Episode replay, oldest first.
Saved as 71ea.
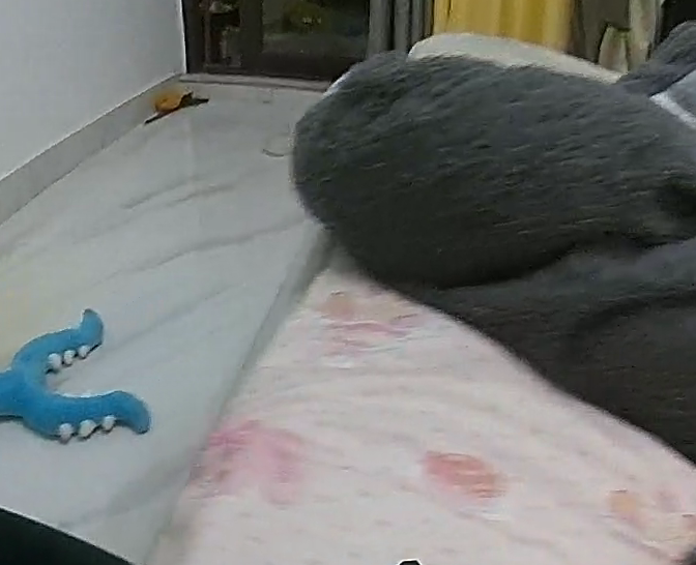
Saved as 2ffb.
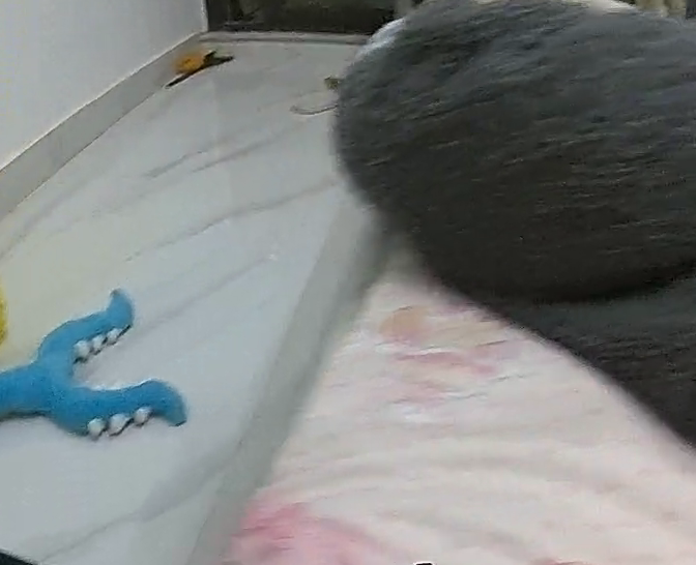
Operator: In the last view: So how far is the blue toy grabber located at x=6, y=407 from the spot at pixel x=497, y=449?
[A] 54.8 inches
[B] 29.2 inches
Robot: B
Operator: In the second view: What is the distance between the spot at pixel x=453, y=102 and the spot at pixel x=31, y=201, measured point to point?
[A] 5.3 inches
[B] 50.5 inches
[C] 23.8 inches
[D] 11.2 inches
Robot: B
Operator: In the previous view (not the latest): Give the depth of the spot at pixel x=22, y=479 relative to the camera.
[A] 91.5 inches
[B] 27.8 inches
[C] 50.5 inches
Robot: B
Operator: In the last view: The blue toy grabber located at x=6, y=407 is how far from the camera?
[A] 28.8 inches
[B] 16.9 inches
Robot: A
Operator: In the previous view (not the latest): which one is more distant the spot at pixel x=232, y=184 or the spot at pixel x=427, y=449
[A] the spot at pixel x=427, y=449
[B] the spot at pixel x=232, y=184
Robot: B
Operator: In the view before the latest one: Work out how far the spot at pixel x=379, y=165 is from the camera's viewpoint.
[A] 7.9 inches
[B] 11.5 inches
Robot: B
